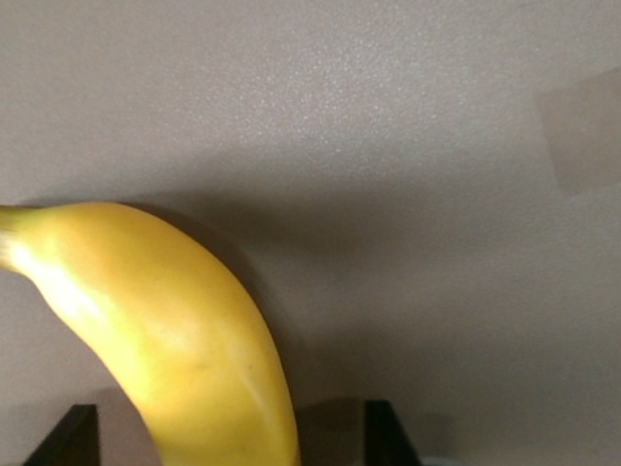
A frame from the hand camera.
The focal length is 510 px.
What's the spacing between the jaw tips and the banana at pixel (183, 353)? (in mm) 52 millimeters
